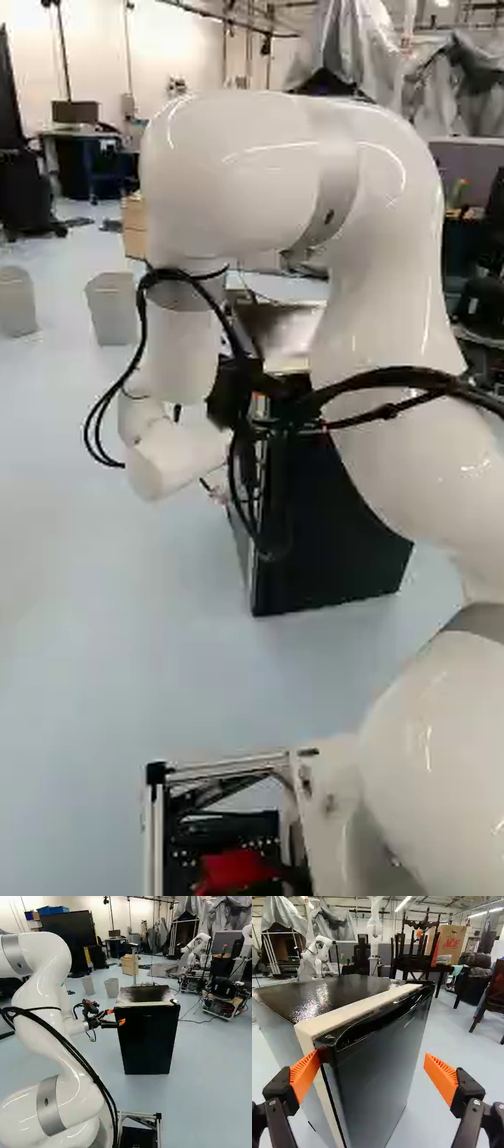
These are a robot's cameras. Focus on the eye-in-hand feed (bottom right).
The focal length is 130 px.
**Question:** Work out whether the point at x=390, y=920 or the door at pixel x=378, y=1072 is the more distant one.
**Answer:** The farther one is the point at x=390, y=920.

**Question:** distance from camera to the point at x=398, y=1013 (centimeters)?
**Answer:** About 28.0 cm from the camera.

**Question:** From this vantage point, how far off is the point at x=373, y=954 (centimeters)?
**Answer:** It's roughly 191.2 cm from the lens.

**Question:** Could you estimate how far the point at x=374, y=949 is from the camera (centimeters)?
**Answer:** 188.2 cm or so.

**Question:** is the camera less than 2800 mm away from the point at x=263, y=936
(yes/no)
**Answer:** No

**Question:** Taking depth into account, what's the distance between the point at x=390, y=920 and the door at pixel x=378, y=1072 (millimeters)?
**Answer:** It comes to 7931 mm.

